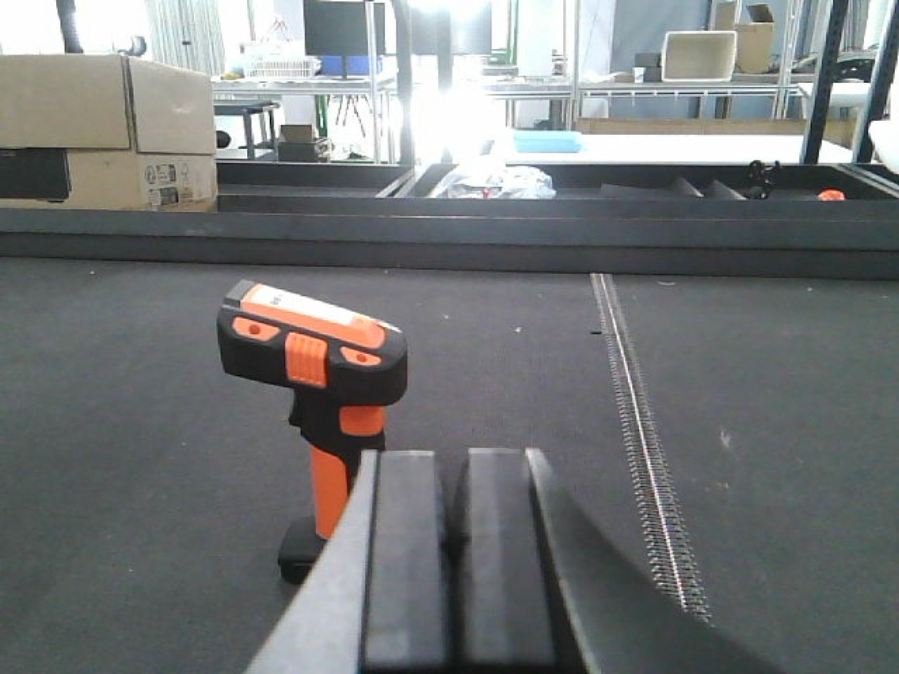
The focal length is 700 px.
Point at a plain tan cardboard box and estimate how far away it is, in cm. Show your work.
Pixel: (132, 120)
Endpoints: (108, 55), (108, 208)
Apparent size = 208 - 55 = 153 px
Real size ≈ 22.2 cm
Distance = focal length · real size / apparent size = 700 · 22.2 / 153 = 101.6 cm
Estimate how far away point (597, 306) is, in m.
0.865
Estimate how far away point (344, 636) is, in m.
0.076
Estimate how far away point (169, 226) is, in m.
1.043
